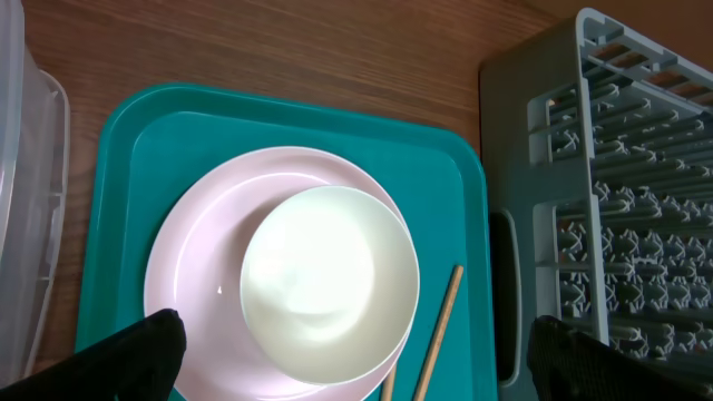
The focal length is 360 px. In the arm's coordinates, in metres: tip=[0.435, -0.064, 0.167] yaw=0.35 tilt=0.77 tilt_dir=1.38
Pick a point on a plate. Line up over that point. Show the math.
Plate: at (218, 212)
Spot straight below the gripper: (250, 293)
Error right in the image ≈ -0.021 m
Error up in the image ≈ 0.051 m
Image right, in the arm's axes = (cos(yaw), sin(yaw)) = (cos(0.35), sin(0.35)) = (0.939, 0.343)
Image up, in the arm's axes = (-sin(yaw), cos(yaw)) = (-0.343, 0.939)
Move = error right × image right + error up × image up = -0.021 × (0.939, 0.343) + 0.051 × (-0.343, 0.939) = (-0.037, 0.041) m
Goal = tip + move = (0.435, -0.064) + (-0.037, 0.041) = (0.398, -0.023) m
Distance to move = √((-0.037)² + 0.041²) = 0.055 m
Already lined up (within 0.02 m)? 0.055 ≥ 0.02, so no
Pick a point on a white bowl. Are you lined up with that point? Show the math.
White bowl: at (330, 273)
Spot straight below the gripper: (250, 293)
Error right in the image ≈ 0.061 m
Error up in the image ≈ 0.012 m
Image right, in the arm's axes = (cos(yaw), sin(yaw)) = (cos(0.35), sin(0.35)) = (0.939, 0.343)
Image up, in the arm's axes = (-sin(yaw), cos(yaw)) = (-0.343, 0.939)
Move = error right × image right + error up × image up = 0.061 × (0.939, 0.343) + 0.012 × (-0.343, 0.939) = (0.053, 0.032) m
Goal = tip + move = (0.435, -0.064) + (0.053, 0.032) = (0.488, -0.032) m
Distance to move = √(0.053² + 0.032²) = 0.062 m
Lined up (within 0.02 m)? 0.062 ≥ 0.02, so no
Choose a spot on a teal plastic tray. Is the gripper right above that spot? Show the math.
Teal plastic tray: at (182, 127)
Spot straight below the gripper: (250, 293)
Error right in the image ≈ -0.047 m
Error up in the image ≈ 0.108 m
Image right, in the arm's axes = (cos(yaw), sin(yaw)) = (cos(0.35), sin(0.35)) = (0.939, 0.343)
Image up, in the arm's axes = (-sin(yaw), cos(yaw)) = (-0.343, 0.939)
Move = error right × image right + error up × image up = -0.047 × (0.939, 0.343) + 0.108 × (-0.343, 0.939) = (-0.081, 0.085) m
Goal = tip + move = (0.435, -0.064) + (-0.081, 0.085) = (0.354, 0.021) m
Distance to move = √((-0.081)² + 0.085²) = 0.117 m
Lined up (within 0.02 m)? 0.117 ≥ 0.02, so no
